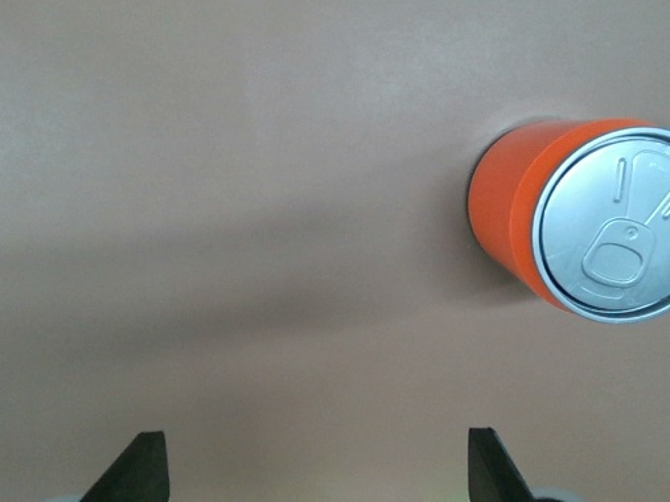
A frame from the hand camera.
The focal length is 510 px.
Estimate the distance from the camera to the point at [17, 52]. A rough figure will do. -> 593 millimeters
Is the point at [574, 93] farther from the camera than the point at [571, 414], or is it the other way around? -> the point at [571, 414]
Give me the range from the camera to the point at [553, 13]. A rough figure will do. -> 561 millimeters
What is the depth value of the point at [483, 252]? A rough figure will do. -> 629 millimeters
The point at [94, 81] is how far from the camera? A rough figure will do. -> 597 millimeters
